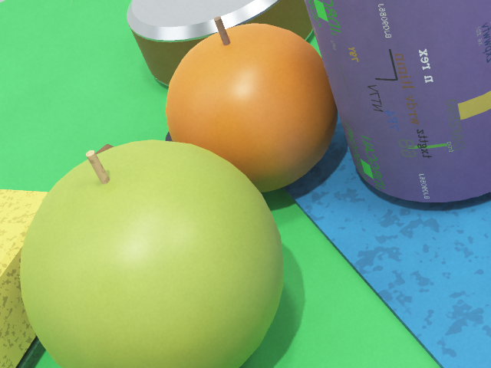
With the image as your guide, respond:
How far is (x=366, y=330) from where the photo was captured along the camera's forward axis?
258 millimetres

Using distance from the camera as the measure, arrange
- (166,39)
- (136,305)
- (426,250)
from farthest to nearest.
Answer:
1. (166,39)
2. (426,250)
3. (136,305)

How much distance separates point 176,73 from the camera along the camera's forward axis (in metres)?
0.300

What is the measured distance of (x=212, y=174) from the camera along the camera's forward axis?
0.236 m

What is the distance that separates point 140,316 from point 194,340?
0.052 ft

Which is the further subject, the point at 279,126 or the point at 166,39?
the point at 166,39

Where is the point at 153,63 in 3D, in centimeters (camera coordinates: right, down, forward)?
(-4.2, -5.5, 38.6)

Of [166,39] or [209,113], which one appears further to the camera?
[166,39]

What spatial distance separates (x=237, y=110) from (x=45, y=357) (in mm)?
107

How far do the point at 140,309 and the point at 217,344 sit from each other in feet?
0.080

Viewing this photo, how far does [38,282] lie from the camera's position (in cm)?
22.8

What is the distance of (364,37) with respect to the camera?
24.2 centimetres

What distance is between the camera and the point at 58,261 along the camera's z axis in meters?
0.224

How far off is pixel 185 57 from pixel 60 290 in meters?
0.110

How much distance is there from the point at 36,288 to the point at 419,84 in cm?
12.2

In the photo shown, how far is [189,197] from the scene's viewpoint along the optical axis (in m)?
0.226

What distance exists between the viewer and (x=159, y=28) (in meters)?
0.369

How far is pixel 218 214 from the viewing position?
226 mm

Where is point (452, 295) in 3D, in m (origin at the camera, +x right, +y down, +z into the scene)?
(0.062, 0.033, 0.255)

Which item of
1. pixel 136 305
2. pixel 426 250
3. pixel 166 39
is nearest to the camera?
pixel 136 305

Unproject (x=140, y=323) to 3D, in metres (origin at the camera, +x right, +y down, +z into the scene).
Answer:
(-0.027, 0.036, 0.217)

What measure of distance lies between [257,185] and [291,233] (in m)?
0.021
